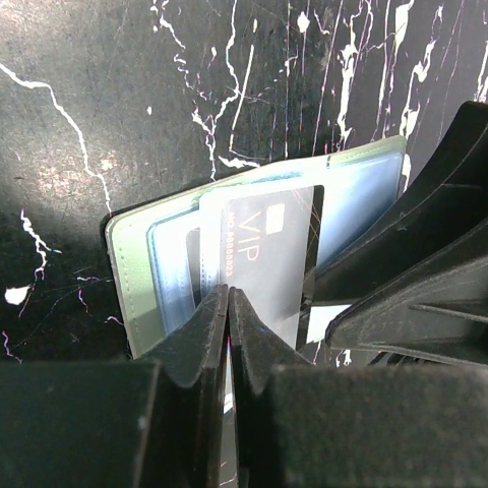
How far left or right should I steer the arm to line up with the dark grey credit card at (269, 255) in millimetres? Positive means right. 17
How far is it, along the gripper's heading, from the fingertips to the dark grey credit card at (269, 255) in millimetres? 18
